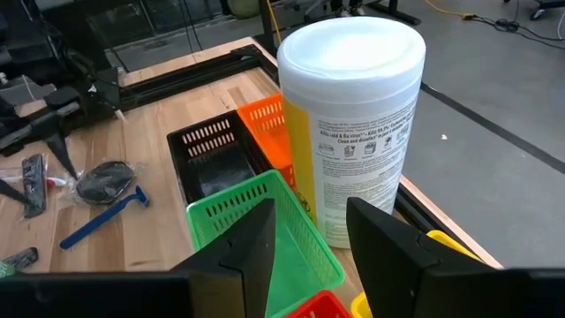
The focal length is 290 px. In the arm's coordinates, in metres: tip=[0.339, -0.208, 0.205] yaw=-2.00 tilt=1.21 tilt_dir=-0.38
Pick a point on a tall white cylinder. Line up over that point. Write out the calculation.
Tall white cylinder: pixel (354, 115)
Spot straight below the gripper: below the picture
Gap right in the picture ≈ 0.030 m
Gap up in the picture ≈ 0.092 m
Picture right, in the arm's axes = (cos(yaw), sin(yaw)) = (cos(-2.00), sin(-2.00)) = (-0.416, -0.909)
Picture up, in the arm's axes = (-sin(yaw), cos(yaw)) = (0.909, -0.416)
Move = gap right · picture right + gap up · picture up = 0.030 · (-0.416, -0.909) + 0.092 · (0.909, -0.416) = (0.071, -0.066) m
Goal = tip + move = (0.339, -0.208) + (0.071, -0.066) = (0.410, -0.274) m
Distance to move = √(0.071² + (-0.066)²) = 0.097 m
Already lined up (within 0.02 m)? 0.097 ≥ 0.02, so no
